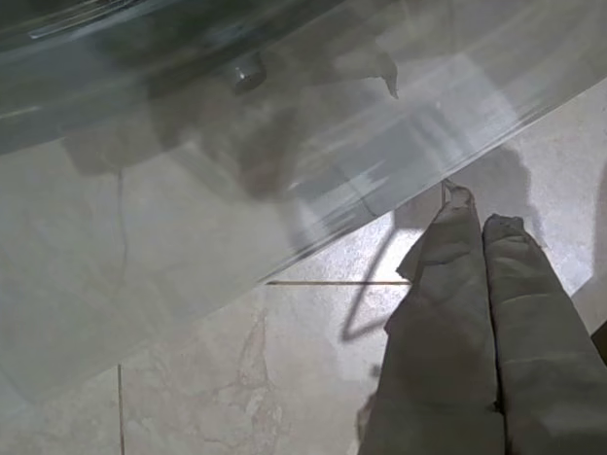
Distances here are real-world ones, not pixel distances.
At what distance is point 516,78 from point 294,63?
0.740 feet

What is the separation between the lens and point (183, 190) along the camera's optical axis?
68.1 cm

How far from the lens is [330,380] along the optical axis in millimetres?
659

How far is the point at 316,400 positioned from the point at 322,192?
0.217 metres

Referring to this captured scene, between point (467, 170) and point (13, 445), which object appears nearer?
point (467, 170)

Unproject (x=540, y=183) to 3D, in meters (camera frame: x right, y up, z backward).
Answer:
(0.241, 0.046, -0.616)

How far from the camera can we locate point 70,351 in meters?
0.708

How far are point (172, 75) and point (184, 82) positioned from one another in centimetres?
1.3

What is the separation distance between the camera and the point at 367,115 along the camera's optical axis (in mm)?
646

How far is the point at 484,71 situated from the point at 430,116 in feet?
0.234

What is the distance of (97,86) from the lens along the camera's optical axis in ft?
2.198

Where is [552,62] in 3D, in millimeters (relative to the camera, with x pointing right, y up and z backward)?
(250, 168, -611)

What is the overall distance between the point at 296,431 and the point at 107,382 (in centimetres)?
20.4

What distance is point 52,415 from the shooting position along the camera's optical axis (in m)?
0.713

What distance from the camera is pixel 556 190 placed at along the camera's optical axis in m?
0.613

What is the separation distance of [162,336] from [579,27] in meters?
0.533

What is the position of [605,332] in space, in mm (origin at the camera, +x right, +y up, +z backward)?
(312, -109, -606)

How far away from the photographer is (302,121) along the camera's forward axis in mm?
659

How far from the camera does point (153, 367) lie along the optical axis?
69.3cm
